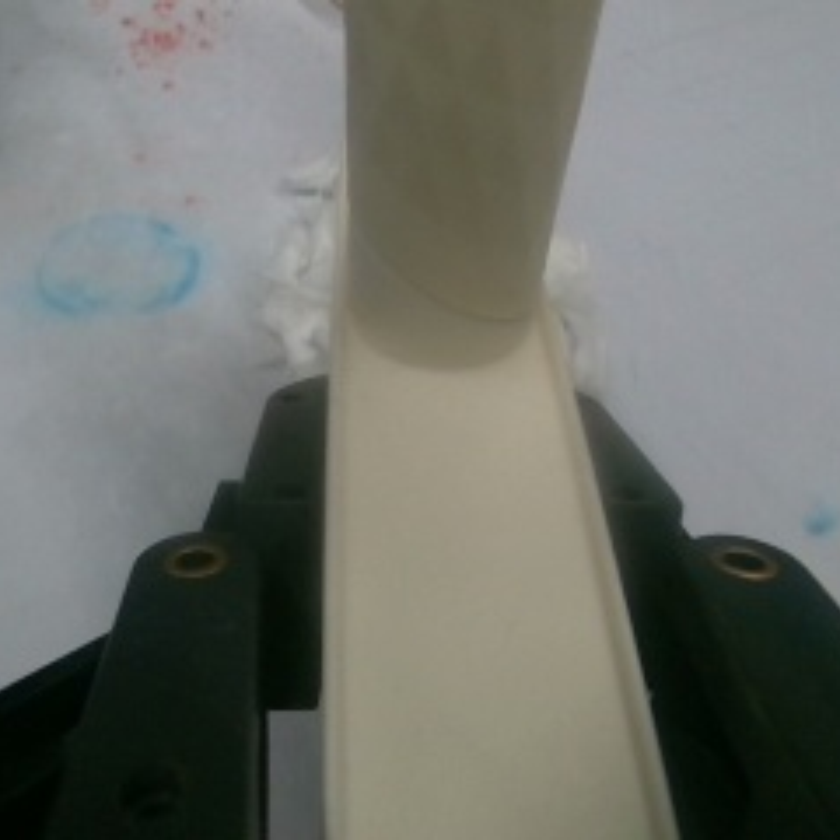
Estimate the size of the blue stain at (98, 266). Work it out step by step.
Real size ≈ 4.8 cm
Edge pixels: (40, 266), (201, 266)
Size in the image = 201 − 40 = 161 px
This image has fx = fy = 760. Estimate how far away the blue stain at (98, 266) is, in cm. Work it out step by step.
Depth = focal length × real size / size in the image = 760 × 4.8 / 161 = 22.7 cm
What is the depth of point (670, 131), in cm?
29.5
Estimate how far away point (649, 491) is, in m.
0.09
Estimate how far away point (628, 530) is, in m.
0.08
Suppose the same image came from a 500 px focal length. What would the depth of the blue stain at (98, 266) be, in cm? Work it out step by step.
Depth = focal length × real size / size in the image = 500 × 4.8 / 161 = 14.9 cm
